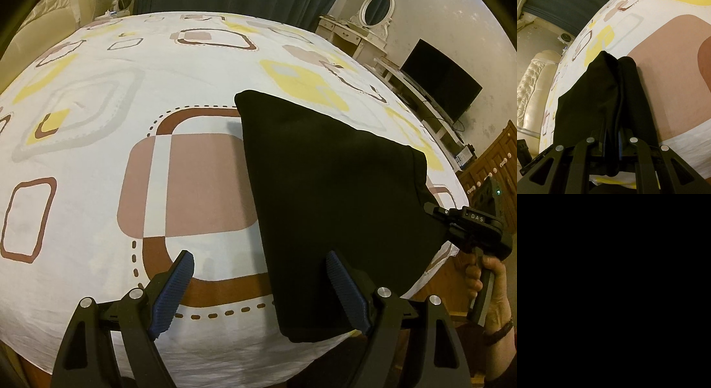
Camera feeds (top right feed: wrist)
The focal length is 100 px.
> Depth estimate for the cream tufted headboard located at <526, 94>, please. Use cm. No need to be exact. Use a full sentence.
The camera is separated from the cream tufted headboard located at <526, 94> by 102 centimeters.
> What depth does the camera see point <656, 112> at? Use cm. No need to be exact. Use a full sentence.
From the lens, point <656, 112> is about 11 centimeters away.
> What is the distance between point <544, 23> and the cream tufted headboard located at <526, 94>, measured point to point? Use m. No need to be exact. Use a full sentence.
In the real scene, point <544, 23> and the cream tufted headboard located at <526, 94> are separated by 2.62 meters, point to point.
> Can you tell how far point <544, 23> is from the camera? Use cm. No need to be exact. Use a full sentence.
The distance between the lens and point <544, 23> is 191 centimeters.
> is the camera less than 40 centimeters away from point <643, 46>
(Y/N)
Y
